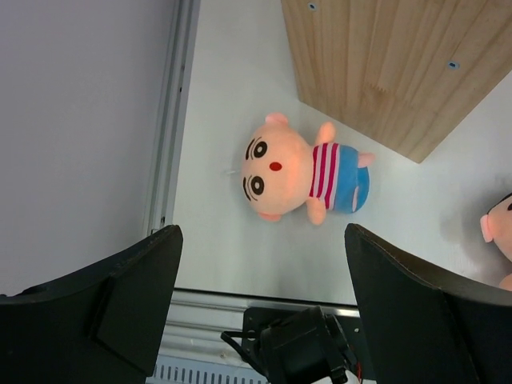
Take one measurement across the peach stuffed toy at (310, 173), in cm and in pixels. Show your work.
True size ~ 16.0 cm
Endpoints: (243, 161), (368, 184)
Size in the image = sqrt((368 - 243)**2 + (184 - 161)**2) = 127 px
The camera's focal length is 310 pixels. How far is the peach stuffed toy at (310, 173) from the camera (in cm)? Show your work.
Depth = focal length * true size / size in the image = 310 * 16.0 / 127 = 39.1 cm
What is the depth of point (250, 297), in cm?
44.5
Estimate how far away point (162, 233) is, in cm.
12.8
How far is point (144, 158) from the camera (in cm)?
53.7
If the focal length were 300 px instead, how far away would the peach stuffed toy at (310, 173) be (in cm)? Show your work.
Depth = focal length * true size / size in the image = 300 * 16.0 / 127 = 37.8 cm
